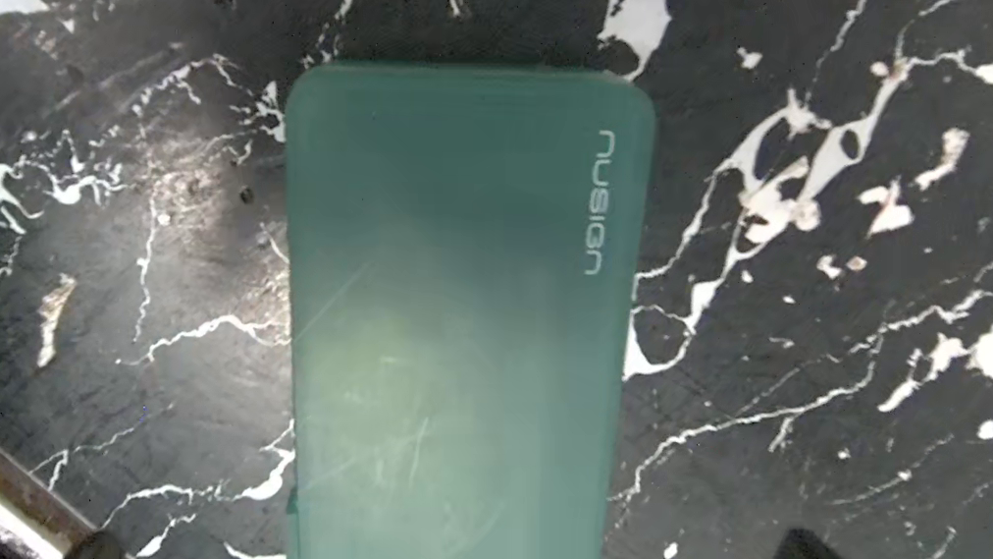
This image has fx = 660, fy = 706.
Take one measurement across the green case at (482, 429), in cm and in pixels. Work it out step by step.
Real size ~ 6.5 cm
Edge pixels: (296, 429), (615, 429)
Size in pixels = 615 - 296 = 319 px
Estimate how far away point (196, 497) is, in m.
0.163
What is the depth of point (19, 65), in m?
0.131
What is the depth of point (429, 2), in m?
0.136
